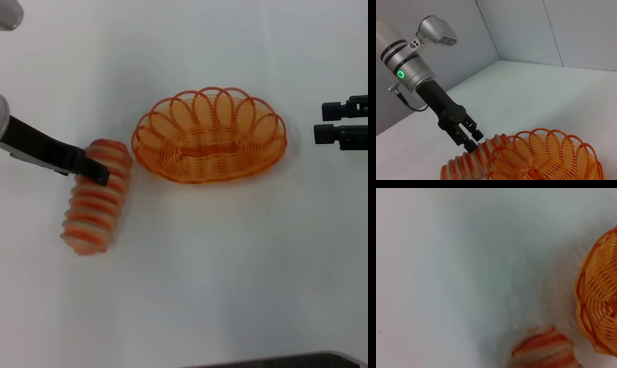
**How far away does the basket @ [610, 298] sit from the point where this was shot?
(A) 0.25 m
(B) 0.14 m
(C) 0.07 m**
(A)

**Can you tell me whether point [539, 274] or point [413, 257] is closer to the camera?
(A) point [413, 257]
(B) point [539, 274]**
(A)

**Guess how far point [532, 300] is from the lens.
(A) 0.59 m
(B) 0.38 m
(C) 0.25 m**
(C)

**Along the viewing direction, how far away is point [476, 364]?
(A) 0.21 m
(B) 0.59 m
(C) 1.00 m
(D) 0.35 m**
(A)

